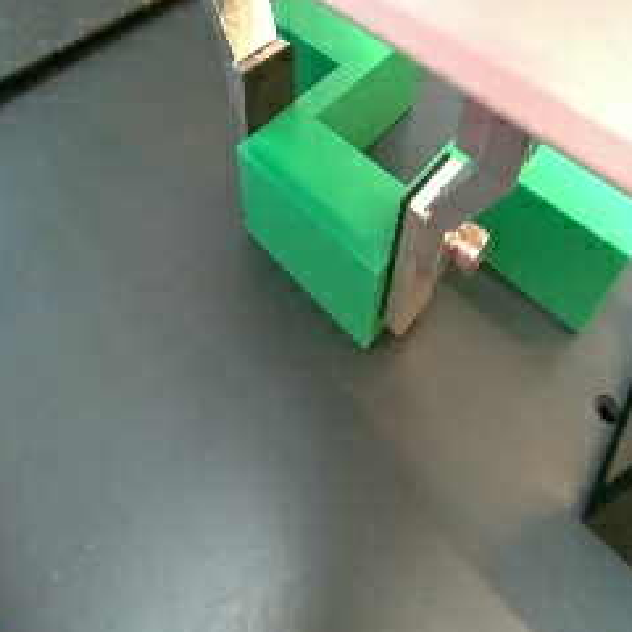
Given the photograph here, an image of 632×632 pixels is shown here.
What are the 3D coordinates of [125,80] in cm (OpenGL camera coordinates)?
(-10.0, 9.3, -21.2)

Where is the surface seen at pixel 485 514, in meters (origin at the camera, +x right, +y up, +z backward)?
(0.047, -0.041, -0.115)

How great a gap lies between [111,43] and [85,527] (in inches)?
8.08

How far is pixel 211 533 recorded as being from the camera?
0.111 m

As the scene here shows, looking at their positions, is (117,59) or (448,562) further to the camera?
(117,59)

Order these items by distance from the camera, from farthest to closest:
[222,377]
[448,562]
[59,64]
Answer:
1. [59,64]
2. [222,377]
3. [448,562]

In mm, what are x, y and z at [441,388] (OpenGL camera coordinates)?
(40, -17, -133)

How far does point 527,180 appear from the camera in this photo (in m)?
0.134

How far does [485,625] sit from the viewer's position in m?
0.103

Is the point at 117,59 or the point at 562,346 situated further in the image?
the point at 117,59

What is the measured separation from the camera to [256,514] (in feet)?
0.373

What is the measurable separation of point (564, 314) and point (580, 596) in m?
0.068

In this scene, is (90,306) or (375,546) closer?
(375,546)

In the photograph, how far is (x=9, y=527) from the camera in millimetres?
110

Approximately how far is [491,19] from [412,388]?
86mm

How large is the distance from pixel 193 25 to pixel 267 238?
5.81 inches

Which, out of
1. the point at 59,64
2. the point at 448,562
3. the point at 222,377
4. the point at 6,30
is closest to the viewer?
the point at 448,562

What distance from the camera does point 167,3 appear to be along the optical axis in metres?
0.251

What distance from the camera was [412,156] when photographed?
0.186 m

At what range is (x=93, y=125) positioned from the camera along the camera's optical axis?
19.4cm

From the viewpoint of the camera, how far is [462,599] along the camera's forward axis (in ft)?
0.347

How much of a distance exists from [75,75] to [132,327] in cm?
13.9

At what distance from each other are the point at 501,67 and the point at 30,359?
149 millimetres
